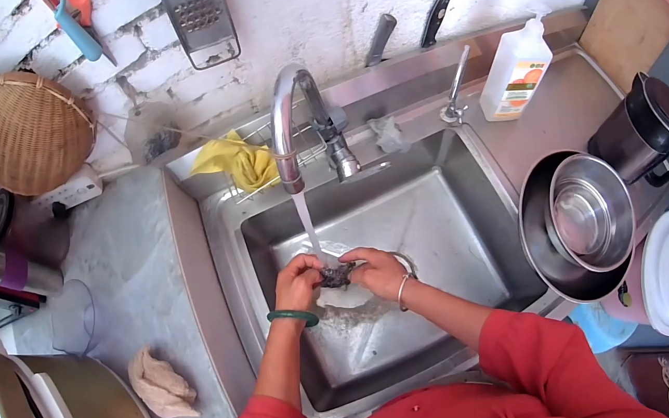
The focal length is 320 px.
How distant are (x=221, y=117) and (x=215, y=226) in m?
0.228

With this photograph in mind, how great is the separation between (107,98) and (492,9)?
0.793 m

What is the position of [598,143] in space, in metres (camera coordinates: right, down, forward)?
(0.643, -0.143, 0.566)

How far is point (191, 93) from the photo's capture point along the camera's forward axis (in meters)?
0.481

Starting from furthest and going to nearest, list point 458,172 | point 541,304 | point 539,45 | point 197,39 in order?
point 458,172
point 541,304
point 539,45
point 197,39

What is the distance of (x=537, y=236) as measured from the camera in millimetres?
555

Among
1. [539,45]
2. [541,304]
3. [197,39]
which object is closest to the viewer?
[197,39]

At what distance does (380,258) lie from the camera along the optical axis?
0.480 meters

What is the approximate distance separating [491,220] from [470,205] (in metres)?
0.081

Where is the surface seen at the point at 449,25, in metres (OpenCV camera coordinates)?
(0.239, -0.377, 0.551)

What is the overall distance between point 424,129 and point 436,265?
348mm

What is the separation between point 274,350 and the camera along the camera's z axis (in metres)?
0.406

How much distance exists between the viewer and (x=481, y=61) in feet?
2.206

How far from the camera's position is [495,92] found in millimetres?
573

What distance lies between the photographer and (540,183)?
541 millimetres

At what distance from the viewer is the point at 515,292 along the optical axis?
691 millimetres

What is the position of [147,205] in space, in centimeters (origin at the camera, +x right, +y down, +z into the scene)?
(-34.3, 0.0, 51.4)

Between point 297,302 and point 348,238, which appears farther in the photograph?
point 348,238

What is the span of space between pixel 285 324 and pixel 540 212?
525 millimetres

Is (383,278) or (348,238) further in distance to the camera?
(348,238)

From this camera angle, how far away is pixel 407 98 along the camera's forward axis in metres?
0.687

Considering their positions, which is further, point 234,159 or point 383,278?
point 234,159

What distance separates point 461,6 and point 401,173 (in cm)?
45.2
